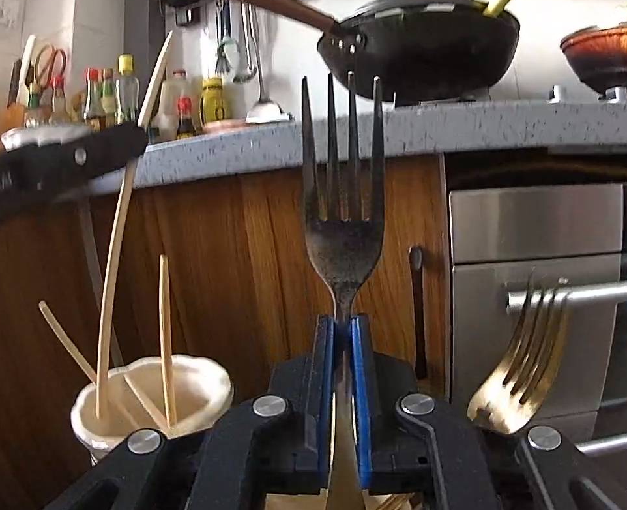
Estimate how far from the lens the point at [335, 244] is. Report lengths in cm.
12.8 cm

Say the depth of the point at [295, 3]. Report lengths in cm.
44.8 cm

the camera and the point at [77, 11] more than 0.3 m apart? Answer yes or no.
yes

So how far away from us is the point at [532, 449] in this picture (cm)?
6.4 cm

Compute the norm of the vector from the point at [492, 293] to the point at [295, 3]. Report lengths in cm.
42.9 cm

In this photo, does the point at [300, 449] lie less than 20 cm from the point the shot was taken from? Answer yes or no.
yes

